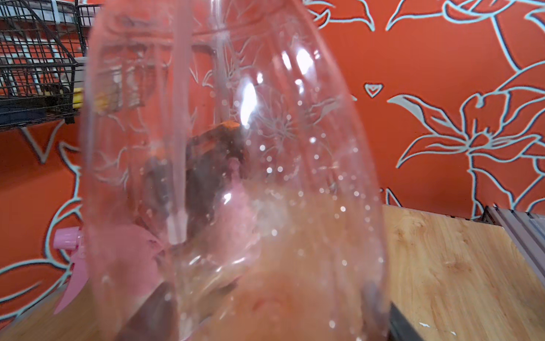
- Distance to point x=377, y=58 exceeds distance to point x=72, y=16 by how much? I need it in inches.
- 9.2 inches.
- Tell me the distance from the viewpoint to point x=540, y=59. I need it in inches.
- 18.7 inches.
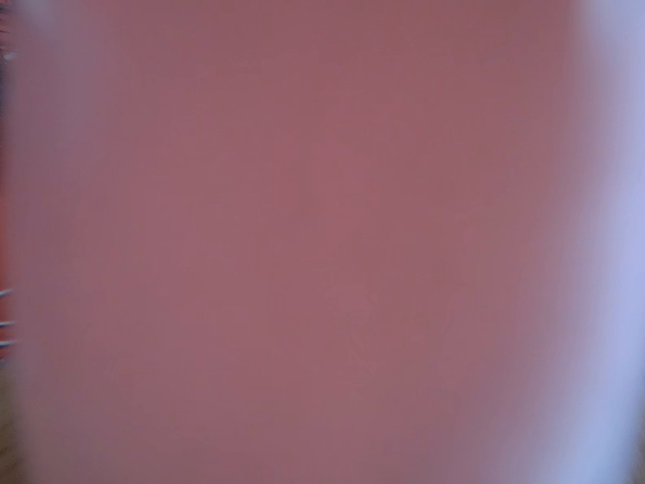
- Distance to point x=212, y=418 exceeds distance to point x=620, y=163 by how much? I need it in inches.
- 0.8 inches.
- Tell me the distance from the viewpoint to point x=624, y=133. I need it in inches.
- 1.7 inches.
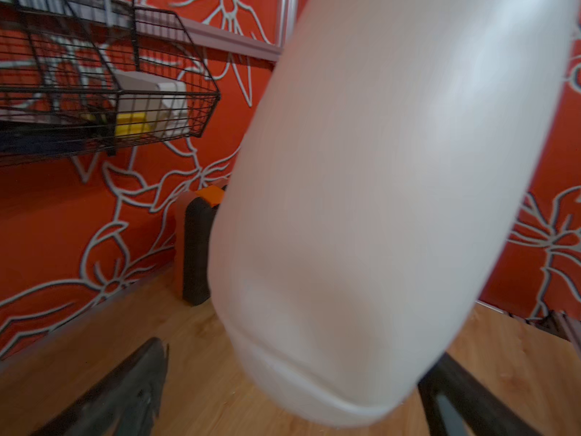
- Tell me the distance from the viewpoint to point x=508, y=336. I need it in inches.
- 17.8 inches.
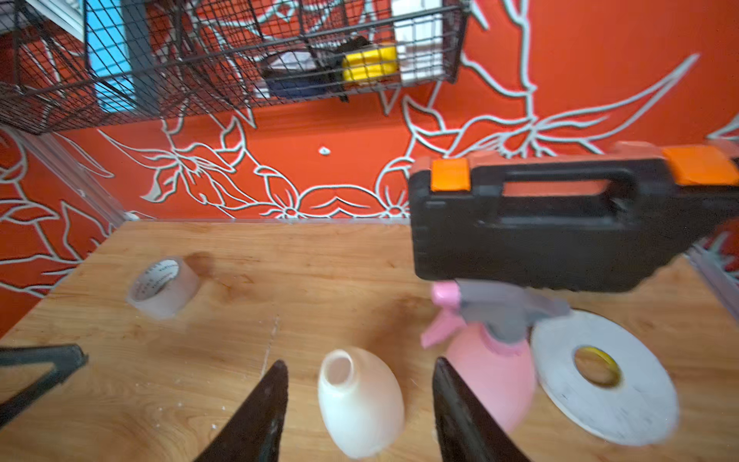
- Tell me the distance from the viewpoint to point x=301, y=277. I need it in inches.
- 17.7 inches.
